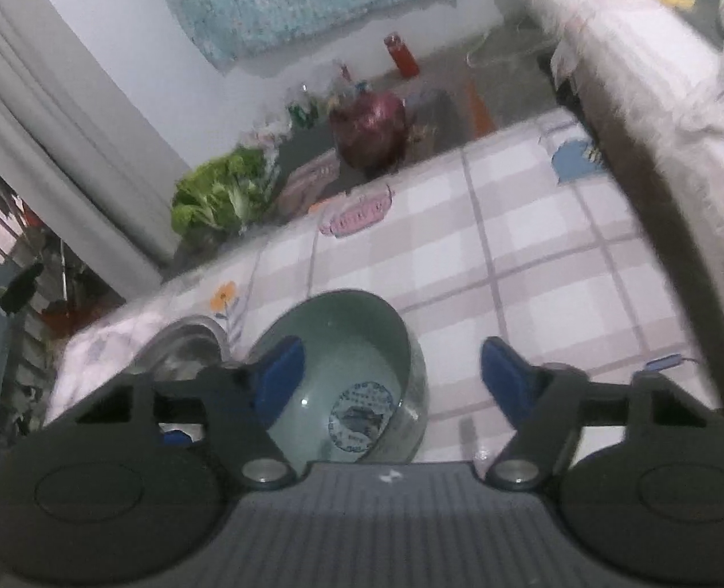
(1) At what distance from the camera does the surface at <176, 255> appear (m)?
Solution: 0.664
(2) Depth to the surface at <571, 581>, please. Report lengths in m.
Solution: 0.035
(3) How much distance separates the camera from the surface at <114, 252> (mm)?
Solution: 1519
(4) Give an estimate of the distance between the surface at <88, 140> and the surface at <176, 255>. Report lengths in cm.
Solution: 121.4
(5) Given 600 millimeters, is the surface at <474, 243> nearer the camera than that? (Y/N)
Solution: Y
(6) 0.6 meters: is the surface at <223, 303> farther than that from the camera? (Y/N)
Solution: N
